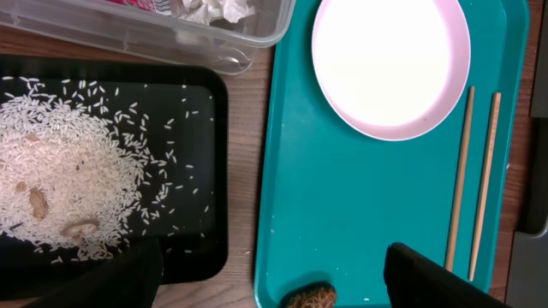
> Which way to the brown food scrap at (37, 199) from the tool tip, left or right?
left
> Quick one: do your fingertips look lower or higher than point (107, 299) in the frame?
Higher.
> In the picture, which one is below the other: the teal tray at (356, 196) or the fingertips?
The fingertips.
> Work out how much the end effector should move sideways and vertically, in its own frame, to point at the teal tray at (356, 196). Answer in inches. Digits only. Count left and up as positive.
(-3.6, -4.3)
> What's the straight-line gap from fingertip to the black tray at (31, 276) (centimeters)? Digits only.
26.9
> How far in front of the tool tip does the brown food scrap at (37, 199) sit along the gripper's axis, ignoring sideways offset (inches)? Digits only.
4.9
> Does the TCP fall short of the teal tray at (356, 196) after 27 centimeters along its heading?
Nope.
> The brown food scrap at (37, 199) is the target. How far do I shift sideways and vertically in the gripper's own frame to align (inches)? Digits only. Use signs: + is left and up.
(8.1, -2.7)
